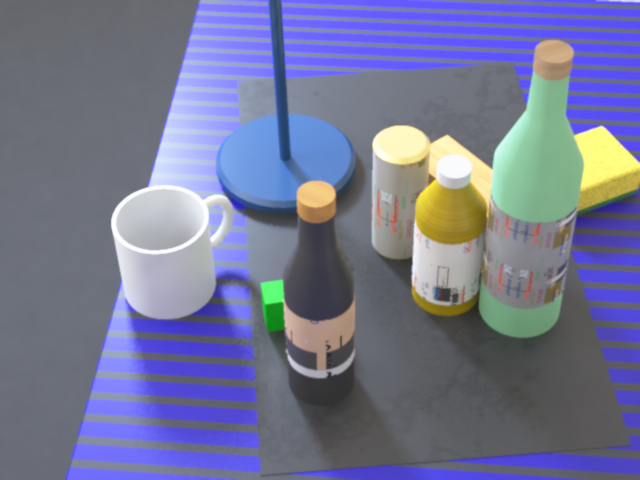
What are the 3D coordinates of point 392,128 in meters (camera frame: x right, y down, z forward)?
(0.068, -0.104, 1.192)

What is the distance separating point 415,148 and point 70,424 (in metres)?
0.982

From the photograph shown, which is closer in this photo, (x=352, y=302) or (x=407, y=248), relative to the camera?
(x=352, y=302)

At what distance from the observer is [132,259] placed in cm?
116.2

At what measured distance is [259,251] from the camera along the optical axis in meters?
1.270

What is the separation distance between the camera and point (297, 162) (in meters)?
1.335

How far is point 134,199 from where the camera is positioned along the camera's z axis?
1.203 metres

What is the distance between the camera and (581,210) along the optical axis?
50.94 inches

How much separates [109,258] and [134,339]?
1.025 meters

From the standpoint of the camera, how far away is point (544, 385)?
114.5 centimetres

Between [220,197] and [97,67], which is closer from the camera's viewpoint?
[220,197]

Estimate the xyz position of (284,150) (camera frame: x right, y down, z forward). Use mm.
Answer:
(-37, -93, 1322)

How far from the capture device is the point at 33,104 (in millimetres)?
2497

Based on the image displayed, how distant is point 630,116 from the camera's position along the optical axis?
140.5 cm

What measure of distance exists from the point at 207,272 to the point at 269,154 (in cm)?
19.4

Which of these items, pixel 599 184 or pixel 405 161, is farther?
pixel 599 184

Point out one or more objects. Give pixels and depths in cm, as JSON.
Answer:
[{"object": "bottle", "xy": [319, 303], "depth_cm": 103.6}]

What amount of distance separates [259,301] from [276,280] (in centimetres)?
3.1
